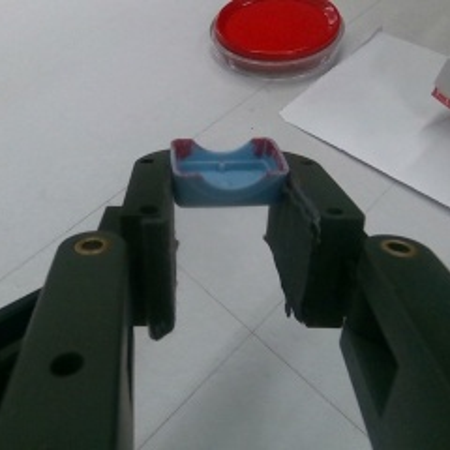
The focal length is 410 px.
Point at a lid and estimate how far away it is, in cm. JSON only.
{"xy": [269, 30], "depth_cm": 24.0}
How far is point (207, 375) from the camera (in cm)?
13.9
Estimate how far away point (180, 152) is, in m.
0.119
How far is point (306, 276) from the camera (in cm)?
8.8
